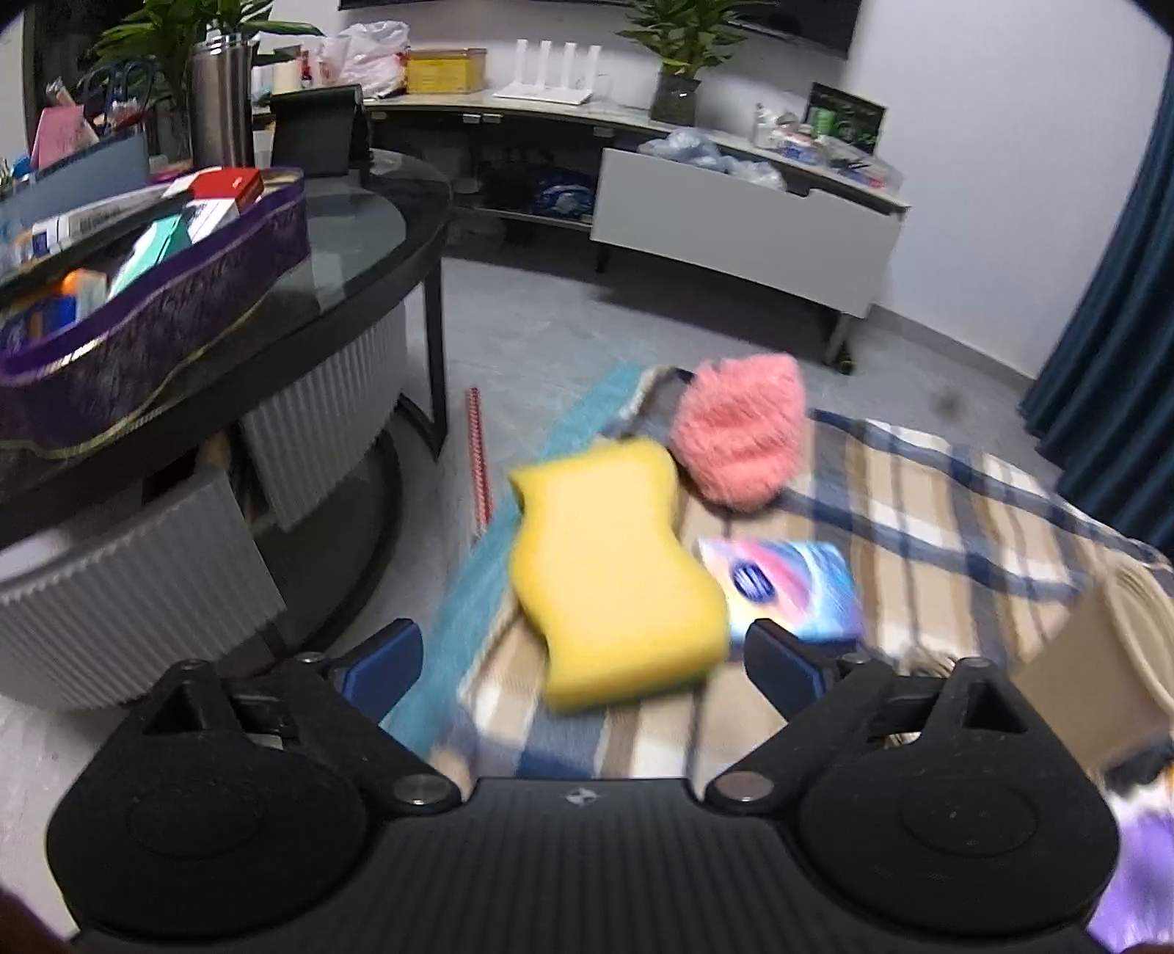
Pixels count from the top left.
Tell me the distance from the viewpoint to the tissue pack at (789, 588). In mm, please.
226 mm
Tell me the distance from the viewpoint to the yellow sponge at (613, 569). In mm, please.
201 mm
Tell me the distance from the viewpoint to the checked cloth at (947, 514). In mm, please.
317 mm
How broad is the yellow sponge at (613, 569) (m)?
0.068 m
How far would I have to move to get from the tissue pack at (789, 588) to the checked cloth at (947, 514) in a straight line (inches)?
7.3 in
